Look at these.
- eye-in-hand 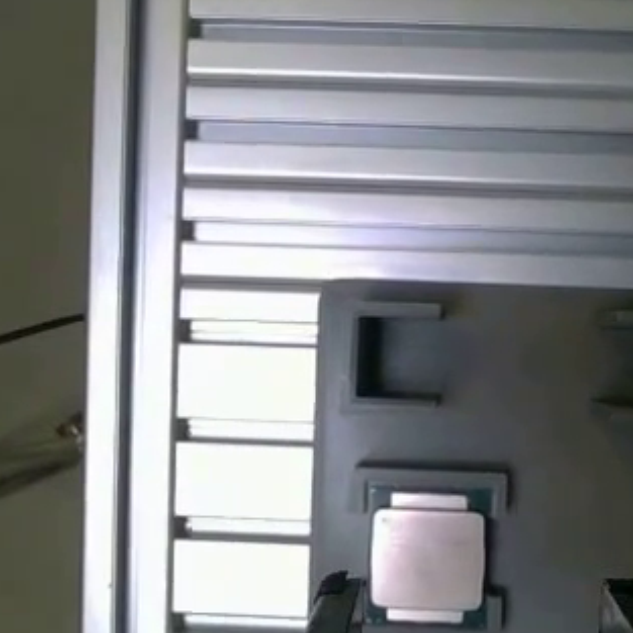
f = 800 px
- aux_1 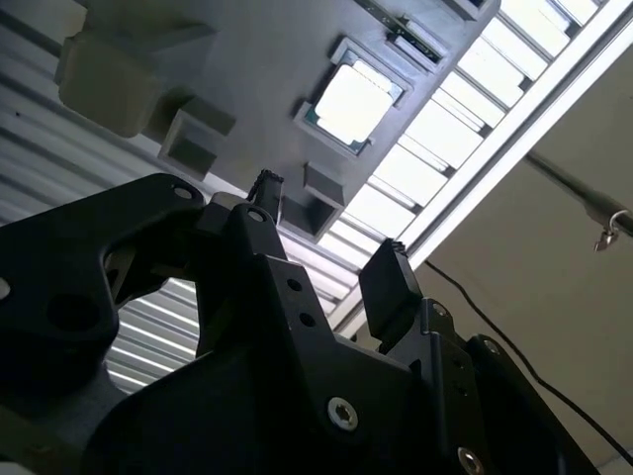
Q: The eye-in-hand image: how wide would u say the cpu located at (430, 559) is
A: 44 millimetres
